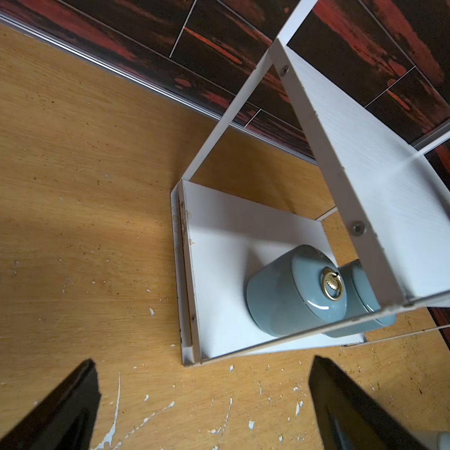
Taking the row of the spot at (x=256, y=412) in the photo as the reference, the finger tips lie above it.
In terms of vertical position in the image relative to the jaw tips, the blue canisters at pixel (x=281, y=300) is further up.
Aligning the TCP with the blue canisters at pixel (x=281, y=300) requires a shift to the right.
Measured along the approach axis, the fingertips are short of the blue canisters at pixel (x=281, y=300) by 12.2 cm.
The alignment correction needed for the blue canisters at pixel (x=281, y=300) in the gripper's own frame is 7.6 cm to the right and 7.8 cm down.
